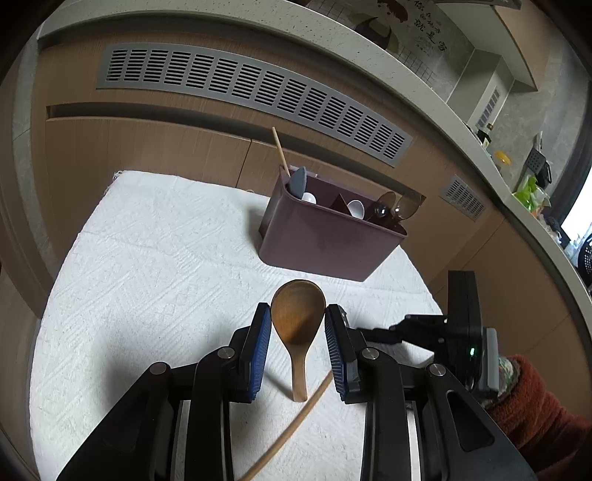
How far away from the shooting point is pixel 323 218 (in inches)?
9.92

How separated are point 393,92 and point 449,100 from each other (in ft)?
3.132

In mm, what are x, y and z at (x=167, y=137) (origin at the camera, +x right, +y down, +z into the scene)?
(-213, -187, 300)

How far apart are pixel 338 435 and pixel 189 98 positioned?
47.3 cm

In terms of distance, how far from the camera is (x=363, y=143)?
15.11 inches

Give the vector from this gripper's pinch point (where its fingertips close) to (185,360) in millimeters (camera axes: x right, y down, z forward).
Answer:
(-99, 63, 38)

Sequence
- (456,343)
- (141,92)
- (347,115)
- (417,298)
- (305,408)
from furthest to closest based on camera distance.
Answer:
1. (417,298)
2. (347,115)
3. (141,92)
4. (305,408)
5. (456,343)

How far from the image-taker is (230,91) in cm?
27.4

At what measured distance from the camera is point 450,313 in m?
0.144

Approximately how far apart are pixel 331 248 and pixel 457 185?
1.605 feet

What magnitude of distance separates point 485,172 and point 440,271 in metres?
0.490

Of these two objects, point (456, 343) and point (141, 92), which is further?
point (141, 92)

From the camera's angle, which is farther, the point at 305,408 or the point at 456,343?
the point at 305,408

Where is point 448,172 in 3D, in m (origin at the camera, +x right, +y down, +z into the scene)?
(0.391, -0.200, 0.465)

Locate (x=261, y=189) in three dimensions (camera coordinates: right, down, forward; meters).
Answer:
(-0.067, -0.116, 0.418)

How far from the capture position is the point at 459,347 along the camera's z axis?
0.416ft

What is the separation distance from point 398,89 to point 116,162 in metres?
0.513

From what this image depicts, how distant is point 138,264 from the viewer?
210 mm

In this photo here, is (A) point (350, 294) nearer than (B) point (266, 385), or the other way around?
(B) point (266, 385)

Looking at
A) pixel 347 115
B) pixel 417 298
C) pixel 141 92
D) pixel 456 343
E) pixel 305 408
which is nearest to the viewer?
pixel 456 343

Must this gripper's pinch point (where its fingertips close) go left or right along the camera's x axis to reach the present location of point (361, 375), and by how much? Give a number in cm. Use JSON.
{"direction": "right", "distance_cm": 2.3}

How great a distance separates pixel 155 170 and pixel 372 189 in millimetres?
437

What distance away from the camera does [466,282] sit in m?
0.160

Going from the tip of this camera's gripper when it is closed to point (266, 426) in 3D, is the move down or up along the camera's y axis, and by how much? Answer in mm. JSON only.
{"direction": "down", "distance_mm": 119}

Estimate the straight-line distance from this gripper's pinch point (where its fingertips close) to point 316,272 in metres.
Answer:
0.193

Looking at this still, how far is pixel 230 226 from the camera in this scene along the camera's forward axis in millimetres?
319

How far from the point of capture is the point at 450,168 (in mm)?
459
